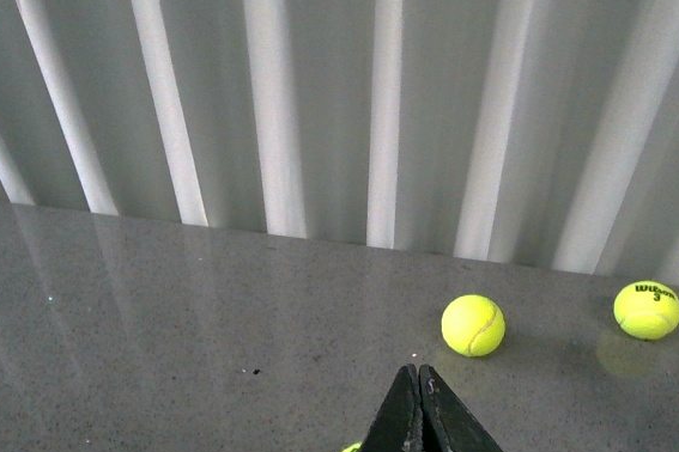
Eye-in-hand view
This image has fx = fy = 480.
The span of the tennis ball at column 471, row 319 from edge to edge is 6.6 centimeters.
